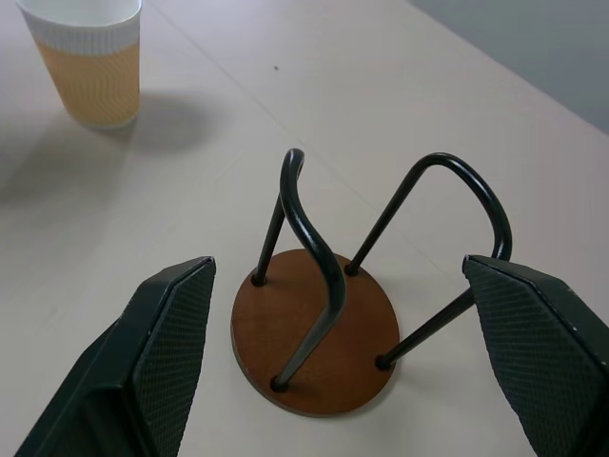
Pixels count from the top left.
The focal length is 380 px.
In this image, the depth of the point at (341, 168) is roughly 32.9 centimetres.
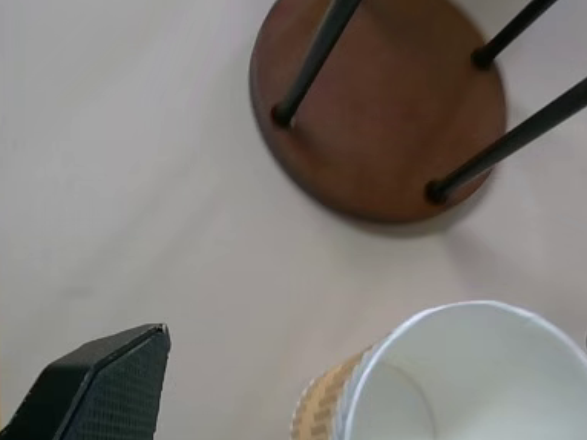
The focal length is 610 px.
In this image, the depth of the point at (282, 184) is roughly 22.5 centimetres.
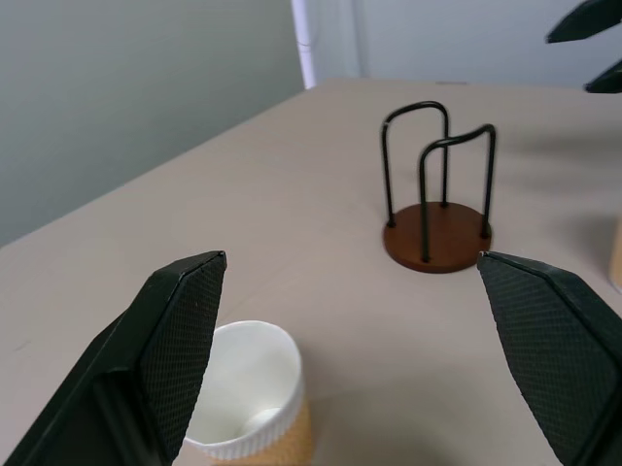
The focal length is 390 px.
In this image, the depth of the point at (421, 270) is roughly 34.4 centimetres.
